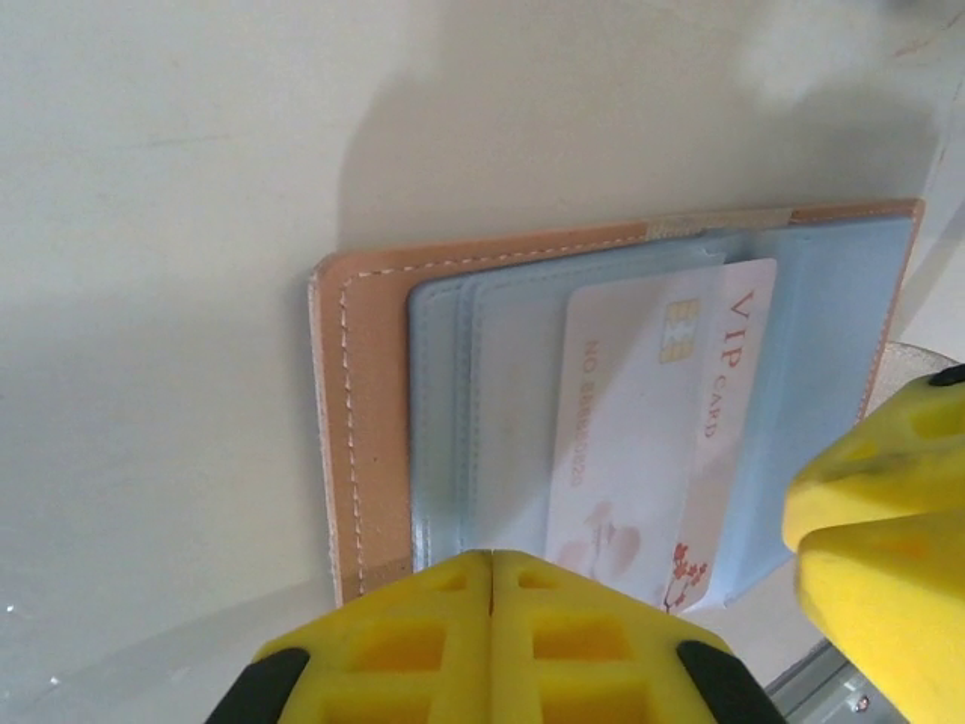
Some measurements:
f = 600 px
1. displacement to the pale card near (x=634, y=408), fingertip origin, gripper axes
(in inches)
1.0in to the right, 0.6in up, 1.1in forward
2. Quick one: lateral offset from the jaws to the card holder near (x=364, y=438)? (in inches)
0.7in to the left
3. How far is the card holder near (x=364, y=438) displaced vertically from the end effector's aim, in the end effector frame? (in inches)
1.1in up
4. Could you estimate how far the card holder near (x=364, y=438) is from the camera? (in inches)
Approx. 3.2in
